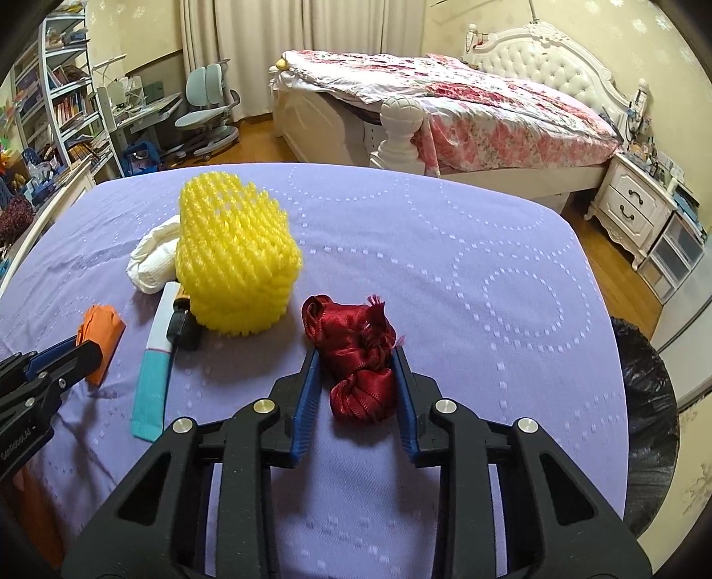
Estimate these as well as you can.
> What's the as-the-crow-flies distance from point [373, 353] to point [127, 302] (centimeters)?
18.0
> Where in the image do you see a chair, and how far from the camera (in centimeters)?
[209, 116], 159.3cm
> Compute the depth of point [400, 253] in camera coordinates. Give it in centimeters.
17.2
